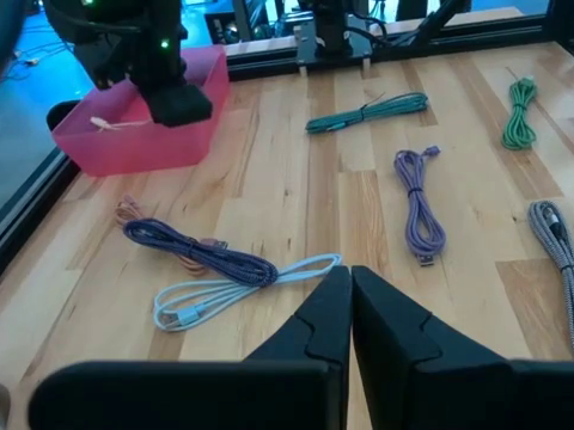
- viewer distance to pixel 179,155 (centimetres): 50.0
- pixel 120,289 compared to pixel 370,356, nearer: pixel 370,356
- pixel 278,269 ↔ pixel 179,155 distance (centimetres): 22.6
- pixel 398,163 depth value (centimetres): 42.7
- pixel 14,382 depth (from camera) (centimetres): 33.0
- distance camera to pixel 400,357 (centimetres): 6.2
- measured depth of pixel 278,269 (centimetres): 36.1
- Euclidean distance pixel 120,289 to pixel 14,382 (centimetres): 10.5
